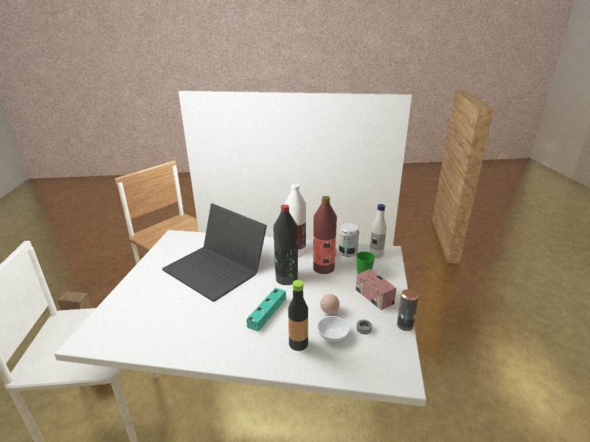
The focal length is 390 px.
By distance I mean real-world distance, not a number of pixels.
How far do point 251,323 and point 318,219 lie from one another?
44.5 cm

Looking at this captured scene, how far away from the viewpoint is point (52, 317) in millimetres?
1788

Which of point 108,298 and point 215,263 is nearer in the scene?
point 108,298

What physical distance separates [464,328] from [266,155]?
1.575 meters

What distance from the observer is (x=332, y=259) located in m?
1.507

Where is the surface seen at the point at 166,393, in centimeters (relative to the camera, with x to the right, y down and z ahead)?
(-65.0, 87.4, 195.6)

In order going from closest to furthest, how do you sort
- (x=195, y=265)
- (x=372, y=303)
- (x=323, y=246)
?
(x=372, y=303)
(x=323, y=246)
(x=195, y=265)

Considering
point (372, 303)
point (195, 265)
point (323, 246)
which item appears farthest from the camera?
point (195, 265)

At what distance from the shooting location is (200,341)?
1.212 m

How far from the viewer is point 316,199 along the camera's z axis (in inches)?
80.78

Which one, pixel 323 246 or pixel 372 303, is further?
pixel 323 246

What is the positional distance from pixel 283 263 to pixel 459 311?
158.4cm

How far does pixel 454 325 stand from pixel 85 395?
82.38 inches

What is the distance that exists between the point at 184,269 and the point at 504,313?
2034mm

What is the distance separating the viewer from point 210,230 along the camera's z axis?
1.666 m

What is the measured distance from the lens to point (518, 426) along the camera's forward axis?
178.2 centimetres

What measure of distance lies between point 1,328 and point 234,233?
930 millimetres

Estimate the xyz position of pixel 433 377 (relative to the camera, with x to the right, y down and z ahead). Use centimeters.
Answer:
(72.4, 82.1, 202.8)

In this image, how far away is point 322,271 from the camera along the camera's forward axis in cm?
152.0

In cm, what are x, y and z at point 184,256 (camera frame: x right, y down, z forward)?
(-46.3, 15.0, 162.6)

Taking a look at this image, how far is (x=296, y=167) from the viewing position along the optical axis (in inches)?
78.26

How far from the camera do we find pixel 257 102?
1.864 meters

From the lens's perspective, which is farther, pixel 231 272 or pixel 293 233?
pixel 231 272
